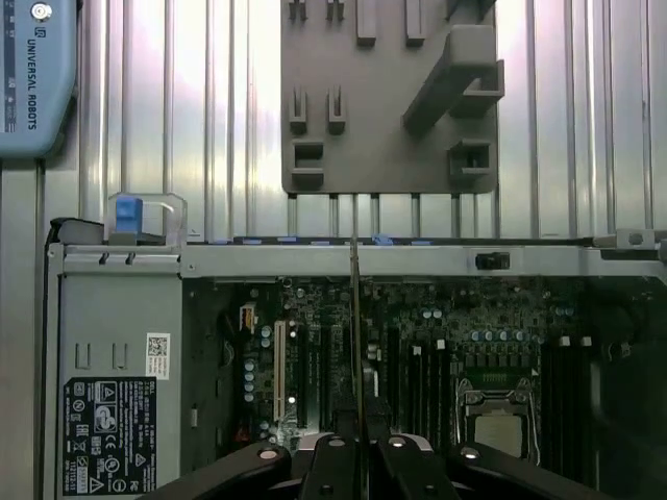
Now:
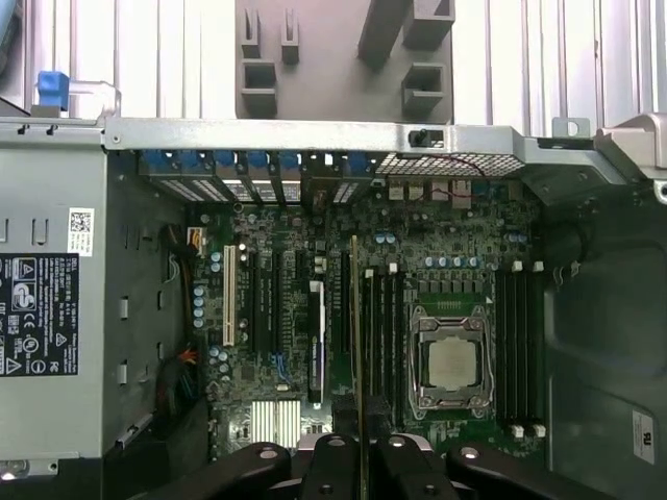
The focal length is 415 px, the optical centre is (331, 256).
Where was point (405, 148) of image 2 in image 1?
[473, 271]
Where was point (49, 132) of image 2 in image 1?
[127, 262]
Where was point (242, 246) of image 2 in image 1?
[292, 322]
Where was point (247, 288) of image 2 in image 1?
[296, 361]
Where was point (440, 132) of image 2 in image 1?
[506, 256]
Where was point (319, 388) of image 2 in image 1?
hidden
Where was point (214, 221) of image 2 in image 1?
[263, 295]
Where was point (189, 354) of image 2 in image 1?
[242, 433]
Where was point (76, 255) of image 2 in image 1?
[154, 379]
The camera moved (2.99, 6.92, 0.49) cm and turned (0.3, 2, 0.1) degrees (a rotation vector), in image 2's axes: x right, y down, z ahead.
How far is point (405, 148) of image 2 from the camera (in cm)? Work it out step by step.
Same point in image 1: (473, 271)
Lens distortion: small
With the camera's turn undone = (473, 271) rotated by (-0.3, -2, -0.1) degrees = (457, 273)
Parallax in y = 273 − 148 = 125 px
Pixels from centre = 273 − 256 = 17 px
Depth = (focal length × move down − pixels from centre × move ahead) / parallax = (415 × 6.92 − 17 × 0.49) / 125 = (2871.8 − 8.33) / 125 = 2863.47 / 125 = 22.9 cm
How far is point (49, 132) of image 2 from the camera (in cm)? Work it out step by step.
Same point in image 1: (127, 262)
Lens distortion: small
With the camera's turn undone = (127, 262) rotated by (-0.3, -2, -0.1) degrees = (109, 265)
Parallax in y = 265 − 132 = 133 px
Pixels from centre = 265 − 256 = 9 px
Depth = (focal length × move down − pixels from centre × move ahead) / parallax = (415 × 6.92 − 9 × 0.49) / 133 = (2871.8 − 4.41) / 133 = 2867.39 / 133 = 21.6 cm
